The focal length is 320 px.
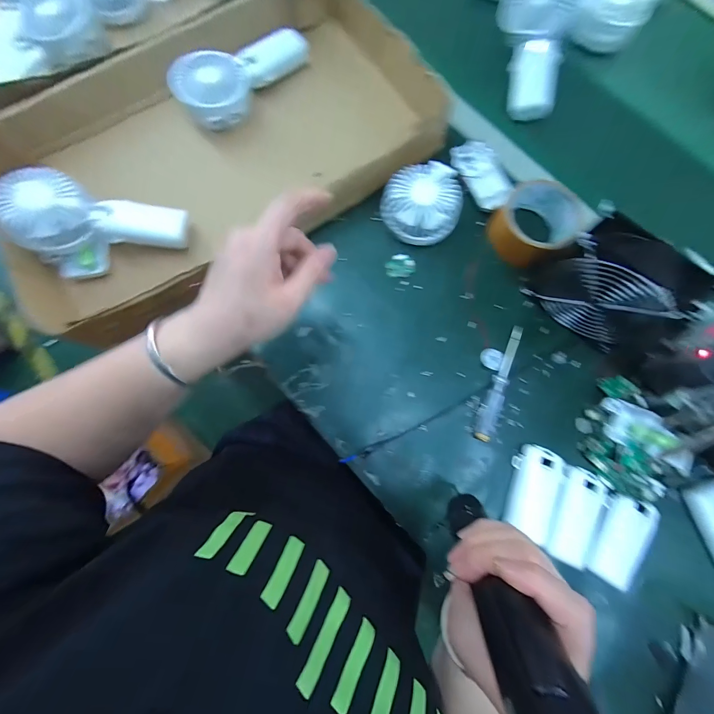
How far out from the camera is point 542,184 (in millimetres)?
383

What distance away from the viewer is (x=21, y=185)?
332 mm

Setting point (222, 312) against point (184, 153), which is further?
point (184, 153)

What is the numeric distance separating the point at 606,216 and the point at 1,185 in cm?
59.9

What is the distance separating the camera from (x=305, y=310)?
0.385 m

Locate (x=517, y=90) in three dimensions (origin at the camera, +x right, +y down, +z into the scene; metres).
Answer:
(0.217, -0.361, 0.439)

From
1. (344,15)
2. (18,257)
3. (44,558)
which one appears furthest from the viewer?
(344,15)

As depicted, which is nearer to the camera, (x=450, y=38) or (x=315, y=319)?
(x=315, y=319)

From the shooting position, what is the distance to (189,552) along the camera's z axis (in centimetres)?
19.8

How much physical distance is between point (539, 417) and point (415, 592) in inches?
8.98

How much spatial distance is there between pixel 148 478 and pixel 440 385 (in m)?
0.928

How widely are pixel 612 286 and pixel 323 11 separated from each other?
0.525 m

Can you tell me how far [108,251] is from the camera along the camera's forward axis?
385mm

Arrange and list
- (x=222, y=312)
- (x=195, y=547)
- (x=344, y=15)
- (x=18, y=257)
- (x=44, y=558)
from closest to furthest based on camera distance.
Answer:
(x=44, y=558)
(x=195, y=547)
(x=222, y=312)
(x=18, y=257)
(x=344, y=15)

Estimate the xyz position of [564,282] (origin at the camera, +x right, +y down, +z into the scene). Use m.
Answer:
(0.236, -0.084, 0.369)

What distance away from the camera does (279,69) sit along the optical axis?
43.9 centimetres

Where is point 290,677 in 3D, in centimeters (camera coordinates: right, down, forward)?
(-3.7, 18.1, 18.3)

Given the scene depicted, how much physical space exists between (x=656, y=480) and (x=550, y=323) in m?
0.195

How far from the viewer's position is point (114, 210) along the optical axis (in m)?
0.368

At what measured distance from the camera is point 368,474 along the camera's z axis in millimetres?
356

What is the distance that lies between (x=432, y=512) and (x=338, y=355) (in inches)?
7.94

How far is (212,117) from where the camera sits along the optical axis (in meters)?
0.420

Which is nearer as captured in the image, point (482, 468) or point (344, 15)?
point (482, 468)
